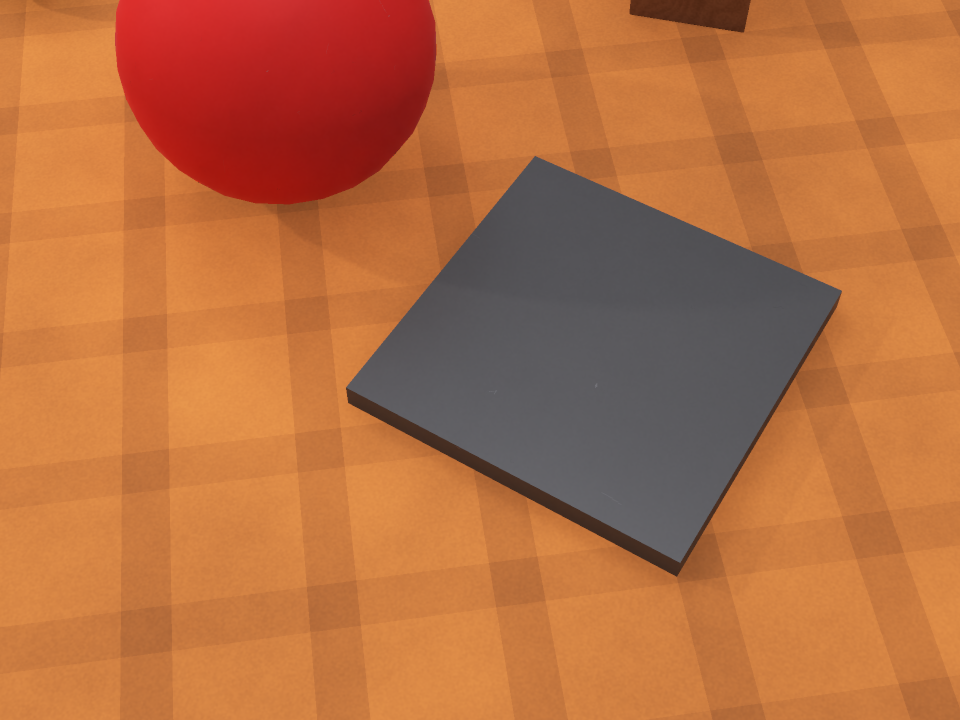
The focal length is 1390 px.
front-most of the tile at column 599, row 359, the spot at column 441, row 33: tile at column 599, row 359
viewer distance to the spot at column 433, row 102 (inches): 14.5
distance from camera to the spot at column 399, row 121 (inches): 12.6
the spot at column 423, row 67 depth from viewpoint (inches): 12.6
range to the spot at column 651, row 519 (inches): 11.3
